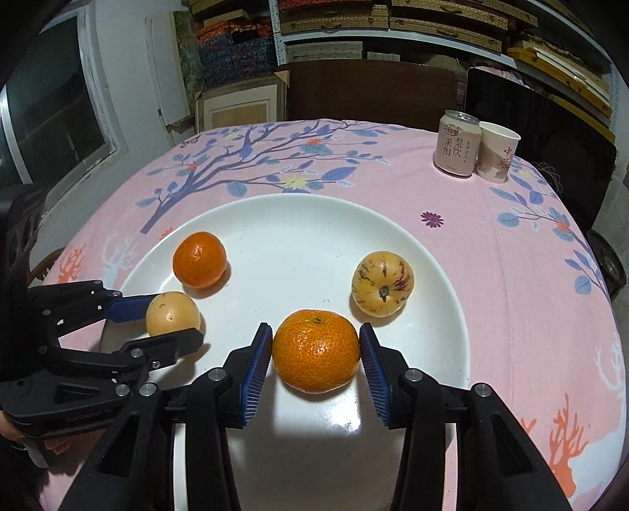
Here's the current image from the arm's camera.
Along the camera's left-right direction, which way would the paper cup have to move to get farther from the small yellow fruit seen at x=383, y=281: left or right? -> Right
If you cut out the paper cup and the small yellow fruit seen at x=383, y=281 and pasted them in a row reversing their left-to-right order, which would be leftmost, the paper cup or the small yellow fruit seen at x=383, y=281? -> The paper cup
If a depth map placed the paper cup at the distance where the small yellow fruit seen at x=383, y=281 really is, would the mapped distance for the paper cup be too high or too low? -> Too low
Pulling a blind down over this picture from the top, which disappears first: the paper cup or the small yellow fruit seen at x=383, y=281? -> The paper cup
